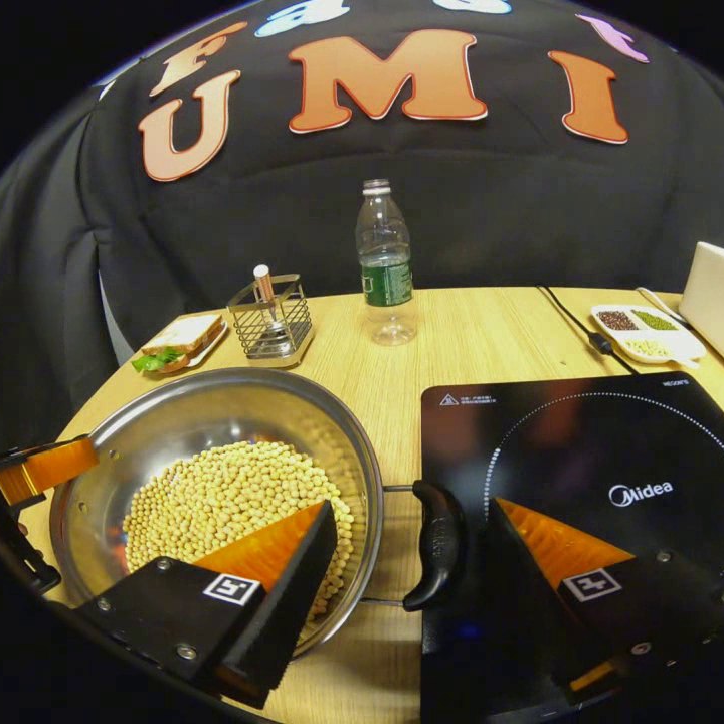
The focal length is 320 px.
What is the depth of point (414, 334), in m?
0.447
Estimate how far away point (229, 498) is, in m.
0.204
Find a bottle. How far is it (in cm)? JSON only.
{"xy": [380, 222], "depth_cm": 34.2}
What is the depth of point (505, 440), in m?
0.213
